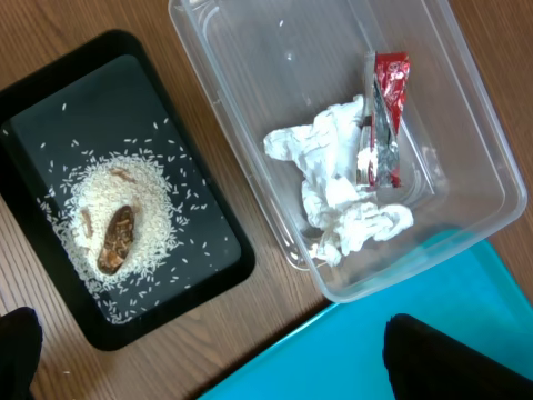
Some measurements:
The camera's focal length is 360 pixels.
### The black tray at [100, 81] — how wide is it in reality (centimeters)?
19.2 centimeters

